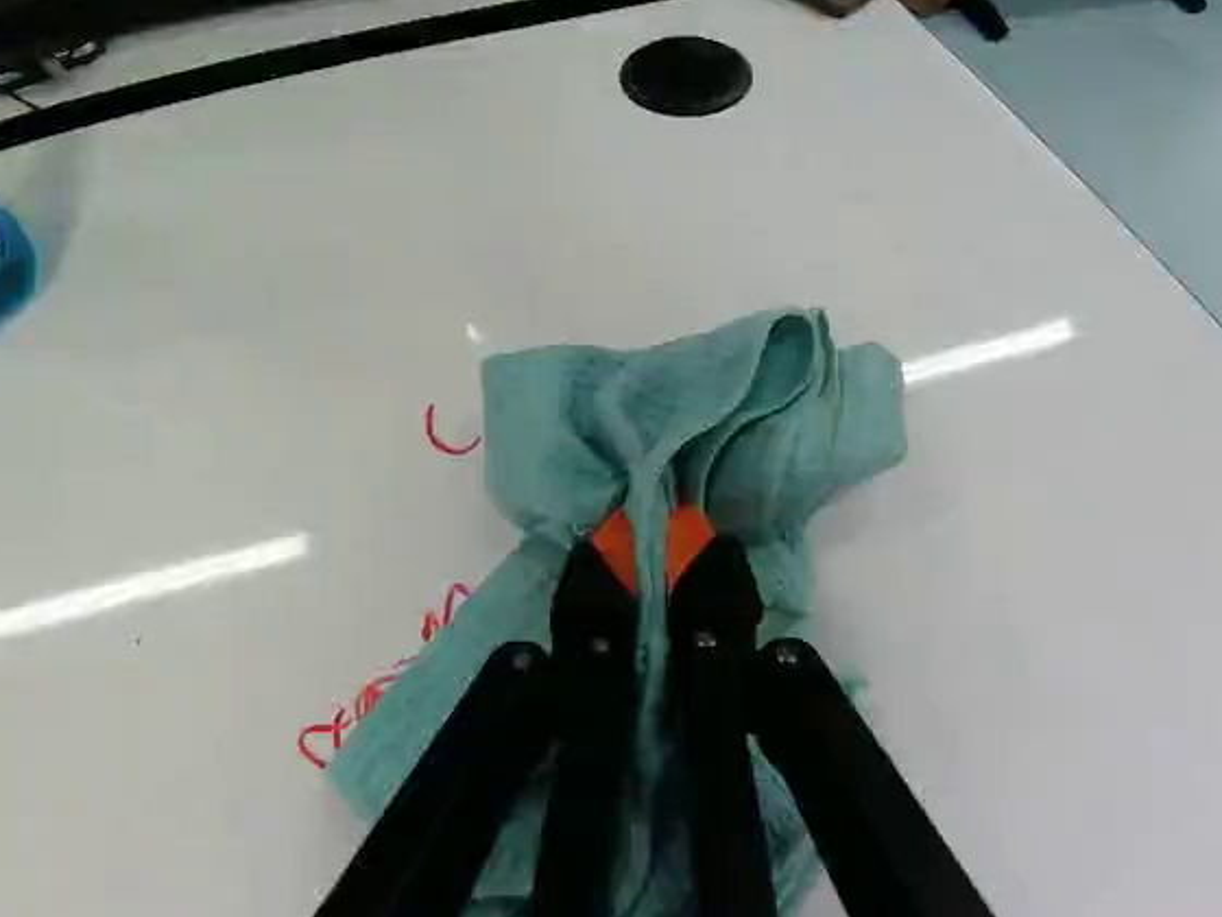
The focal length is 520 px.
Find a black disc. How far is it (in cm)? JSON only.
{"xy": [679, 75], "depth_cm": 35.5}
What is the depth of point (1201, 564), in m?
0.21
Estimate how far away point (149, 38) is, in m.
0.38
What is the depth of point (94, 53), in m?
0.37
